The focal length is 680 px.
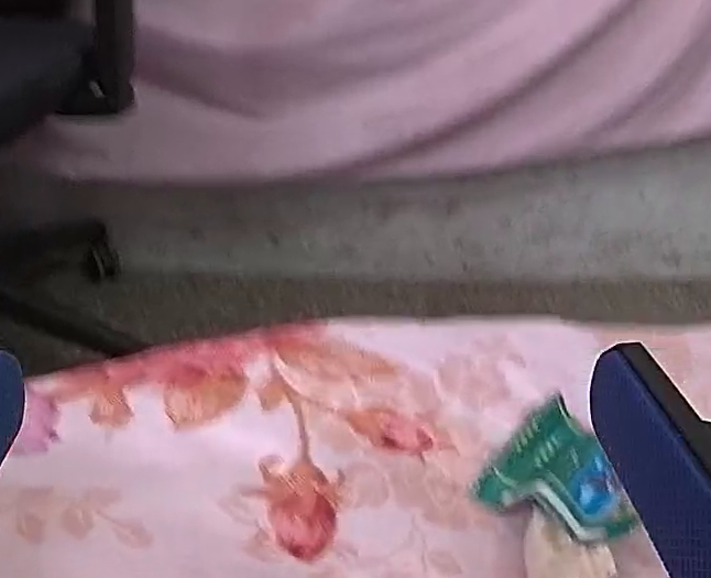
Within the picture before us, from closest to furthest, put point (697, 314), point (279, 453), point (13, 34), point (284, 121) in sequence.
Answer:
point (279, 453) → point (13, 34) → point (284, 121) → point (697, 314)

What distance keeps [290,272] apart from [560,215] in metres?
0.522

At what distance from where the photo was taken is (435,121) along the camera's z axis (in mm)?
1004

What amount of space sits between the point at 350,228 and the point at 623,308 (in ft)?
1.871

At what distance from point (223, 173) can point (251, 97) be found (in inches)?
4.88

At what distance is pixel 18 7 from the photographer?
2.530 ft

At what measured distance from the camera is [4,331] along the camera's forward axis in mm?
891

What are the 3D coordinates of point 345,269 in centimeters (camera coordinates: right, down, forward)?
(-1.9, -3.6, 124.7)

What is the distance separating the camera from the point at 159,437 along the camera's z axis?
0.840ft

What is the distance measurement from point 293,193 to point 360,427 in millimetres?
899

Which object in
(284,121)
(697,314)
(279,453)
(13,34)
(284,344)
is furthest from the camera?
(697,314)

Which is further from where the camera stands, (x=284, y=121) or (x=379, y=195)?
(x=379, y=195)

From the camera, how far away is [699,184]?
1.262 meters

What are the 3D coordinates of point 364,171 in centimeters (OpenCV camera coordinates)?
(1.5, -18.3, 104.6)

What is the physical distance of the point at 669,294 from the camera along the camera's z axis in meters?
1.335

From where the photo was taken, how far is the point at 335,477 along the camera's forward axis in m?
0.253

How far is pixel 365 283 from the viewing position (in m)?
1.252

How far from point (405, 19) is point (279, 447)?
0.817 meters

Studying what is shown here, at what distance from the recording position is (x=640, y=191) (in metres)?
1.246

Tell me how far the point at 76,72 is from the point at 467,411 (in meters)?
0.501

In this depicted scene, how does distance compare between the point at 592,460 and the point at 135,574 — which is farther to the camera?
the point at 592,460

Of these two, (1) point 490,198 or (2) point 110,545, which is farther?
(1) point 490,198

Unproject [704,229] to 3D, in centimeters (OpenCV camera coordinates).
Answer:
(76.0, -9.7, 133.0)
